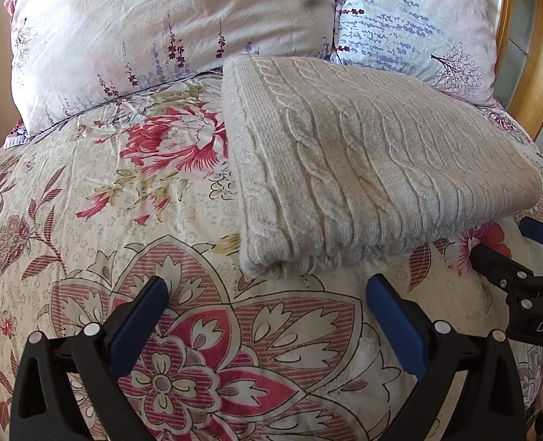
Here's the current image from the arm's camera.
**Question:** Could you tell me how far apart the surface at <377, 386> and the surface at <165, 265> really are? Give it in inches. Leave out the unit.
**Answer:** 4.7

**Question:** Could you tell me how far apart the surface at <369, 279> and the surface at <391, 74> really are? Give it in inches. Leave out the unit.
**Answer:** 7.6

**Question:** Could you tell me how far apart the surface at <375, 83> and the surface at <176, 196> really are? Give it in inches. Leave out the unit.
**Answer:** 6.6

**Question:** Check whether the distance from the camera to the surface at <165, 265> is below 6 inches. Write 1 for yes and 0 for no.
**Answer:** 1

